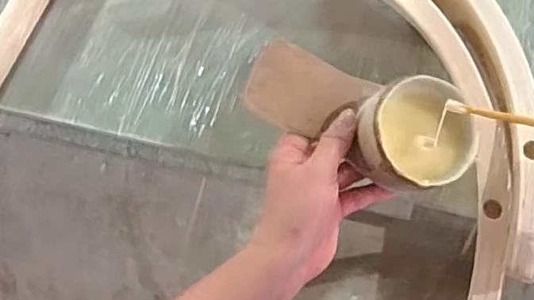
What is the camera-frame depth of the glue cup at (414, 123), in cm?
42.0
